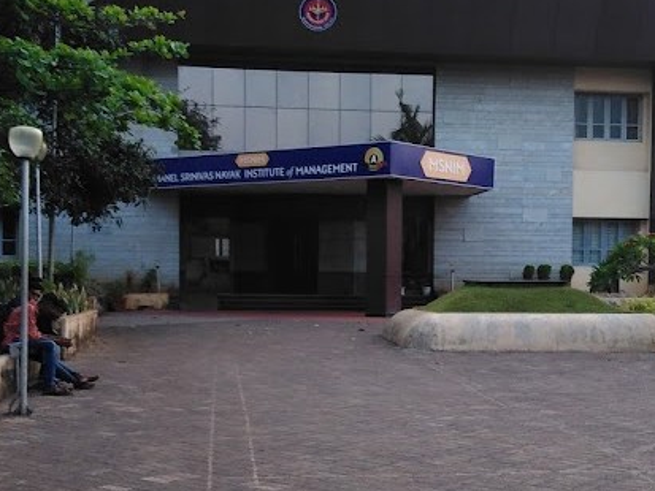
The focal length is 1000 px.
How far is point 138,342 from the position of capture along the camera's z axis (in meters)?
18.5

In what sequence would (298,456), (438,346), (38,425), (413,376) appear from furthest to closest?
1. (438,346)
2. (413,376)
3. (38,425)
4. (298,456)

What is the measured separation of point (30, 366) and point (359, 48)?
18.3 metres

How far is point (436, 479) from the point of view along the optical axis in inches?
284

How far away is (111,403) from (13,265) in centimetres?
1259

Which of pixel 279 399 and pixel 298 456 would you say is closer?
pixel 298 456

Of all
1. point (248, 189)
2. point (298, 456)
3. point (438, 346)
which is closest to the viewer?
point (298, 456)

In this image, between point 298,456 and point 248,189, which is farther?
point 248,189

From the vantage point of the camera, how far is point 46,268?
22172 millimetres

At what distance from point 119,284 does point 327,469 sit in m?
22.0

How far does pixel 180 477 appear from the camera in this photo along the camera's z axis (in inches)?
288

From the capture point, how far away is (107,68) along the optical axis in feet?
46.3

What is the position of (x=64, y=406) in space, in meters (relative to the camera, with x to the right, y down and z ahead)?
(-2.78, 1.71, 10.81)

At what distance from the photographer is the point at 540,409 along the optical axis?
10496 mm

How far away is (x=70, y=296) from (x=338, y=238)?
14.6m

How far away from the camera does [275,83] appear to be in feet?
97.5

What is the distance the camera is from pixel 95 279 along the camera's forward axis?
2904 centimetres

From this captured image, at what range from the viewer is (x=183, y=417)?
10.1m

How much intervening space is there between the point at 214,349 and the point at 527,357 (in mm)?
5290

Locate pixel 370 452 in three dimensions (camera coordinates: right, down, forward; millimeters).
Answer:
(353, 1696, 8225)

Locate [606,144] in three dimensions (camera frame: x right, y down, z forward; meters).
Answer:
(8.76, -3.16, 31.04)

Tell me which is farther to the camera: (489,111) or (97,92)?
(489,111)

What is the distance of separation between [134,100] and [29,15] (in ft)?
6.40
